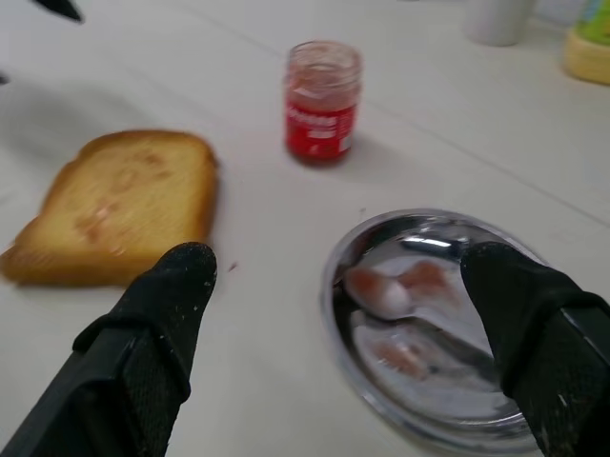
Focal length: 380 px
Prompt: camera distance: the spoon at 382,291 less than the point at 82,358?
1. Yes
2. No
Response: 2

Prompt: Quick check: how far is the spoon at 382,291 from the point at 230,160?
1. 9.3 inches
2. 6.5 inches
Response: 2

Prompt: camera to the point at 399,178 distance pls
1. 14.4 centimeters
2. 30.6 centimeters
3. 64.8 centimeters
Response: 2

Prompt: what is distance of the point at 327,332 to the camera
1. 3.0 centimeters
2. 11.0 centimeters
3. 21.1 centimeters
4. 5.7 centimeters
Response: 3

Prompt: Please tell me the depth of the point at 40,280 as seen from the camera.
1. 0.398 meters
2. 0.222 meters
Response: 2

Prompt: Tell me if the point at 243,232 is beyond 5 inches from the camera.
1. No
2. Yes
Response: 2

